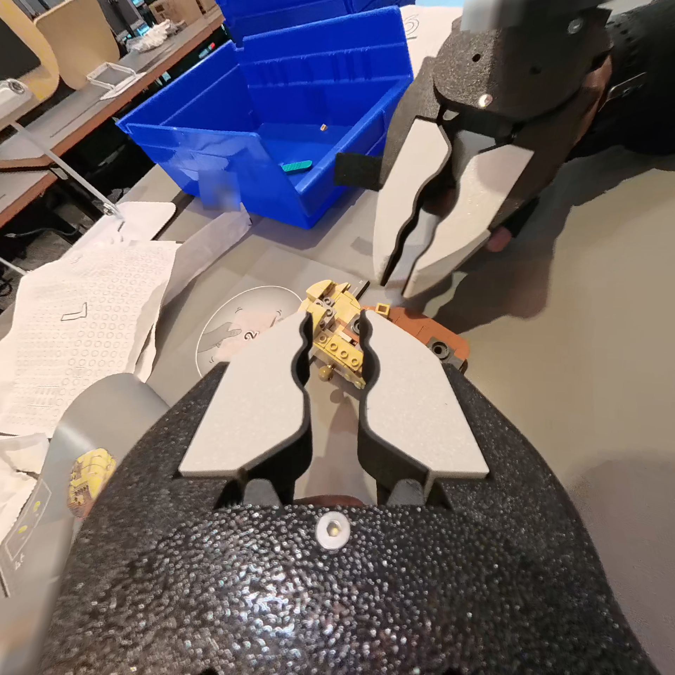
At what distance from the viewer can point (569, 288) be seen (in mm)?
194

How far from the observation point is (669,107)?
191 millimetres

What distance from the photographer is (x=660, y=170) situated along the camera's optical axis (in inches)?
8.66

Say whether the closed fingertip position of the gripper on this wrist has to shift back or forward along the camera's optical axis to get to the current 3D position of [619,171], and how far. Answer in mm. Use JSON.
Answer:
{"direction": "forward", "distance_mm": 87}

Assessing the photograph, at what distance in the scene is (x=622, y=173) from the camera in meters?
0.229

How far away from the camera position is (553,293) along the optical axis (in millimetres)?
196

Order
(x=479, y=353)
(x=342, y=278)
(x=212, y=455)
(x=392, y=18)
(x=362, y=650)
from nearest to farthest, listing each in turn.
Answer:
(x=362, y=650)
(x=212, y=455)
(x=479, y=353)
(x=342, y=278)
(x=392, y=18)

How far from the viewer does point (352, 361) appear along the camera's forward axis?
0.167m

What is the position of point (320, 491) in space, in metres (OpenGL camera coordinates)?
(-0.011, -0.095, -0.175)

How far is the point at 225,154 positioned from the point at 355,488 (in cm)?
30.2

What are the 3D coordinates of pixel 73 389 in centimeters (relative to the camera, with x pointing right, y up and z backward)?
(-23.4, -4.6, -25.2)

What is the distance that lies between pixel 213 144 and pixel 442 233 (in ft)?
0.769

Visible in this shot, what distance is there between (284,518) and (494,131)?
19.9cm

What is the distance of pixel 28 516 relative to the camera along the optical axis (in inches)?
8.46

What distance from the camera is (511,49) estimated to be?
0.138 meters

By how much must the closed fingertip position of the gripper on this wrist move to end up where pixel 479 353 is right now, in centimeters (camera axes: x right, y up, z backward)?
(9.6, -2.2, -4.7)

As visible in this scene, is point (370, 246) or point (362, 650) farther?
point (370, 246)

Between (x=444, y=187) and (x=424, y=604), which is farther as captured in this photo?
(x=444, y=187)

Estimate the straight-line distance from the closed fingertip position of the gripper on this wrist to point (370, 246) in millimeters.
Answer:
150

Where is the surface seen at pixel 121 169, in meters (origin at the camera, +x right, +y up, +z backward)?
(-1.257, 0.975, -1.645)

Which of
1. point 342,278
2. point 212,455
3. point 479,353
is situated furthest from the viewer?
point 342,278

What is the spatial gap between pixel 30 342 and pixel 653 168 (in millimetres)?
572

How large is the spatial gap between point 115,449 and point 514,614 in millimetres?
225

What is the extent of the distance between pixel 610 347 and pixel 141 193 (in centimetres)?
63.8

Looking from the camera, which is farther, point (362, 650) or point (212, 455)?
point (212, 455)

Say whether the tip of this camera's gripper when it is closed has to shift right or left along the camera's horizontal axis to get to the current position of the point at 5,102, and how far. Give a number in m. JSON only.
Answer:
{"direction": "left", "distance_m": 0.369}

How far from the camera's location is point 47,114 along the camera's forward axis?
60.59 inches
